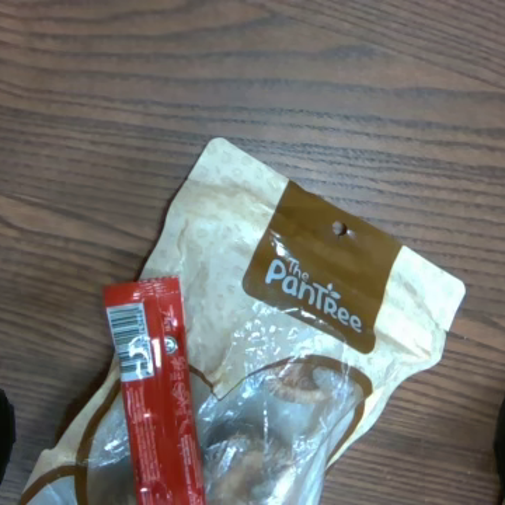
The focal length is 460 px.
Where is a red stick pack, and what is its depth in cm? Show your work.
Position in the image: (143, 303)
Edges: (123, 400), (189, 389)
Size in the image = sqrt((189 - 123)**2 + (400 - 389)**2) = 67 px
True size ~ 2.8 cm
Distance from the camera = focal length * true size / size in the image = 460 * 2.8 / 67 = 19.2 cm
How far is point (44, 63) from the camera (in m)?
0.211
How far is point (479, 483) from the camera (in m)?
0.250
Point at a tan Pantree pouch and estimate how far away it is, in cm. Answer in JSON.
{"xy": [321, 306], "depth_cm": 20.7}
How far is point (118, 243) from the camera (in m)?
0.219
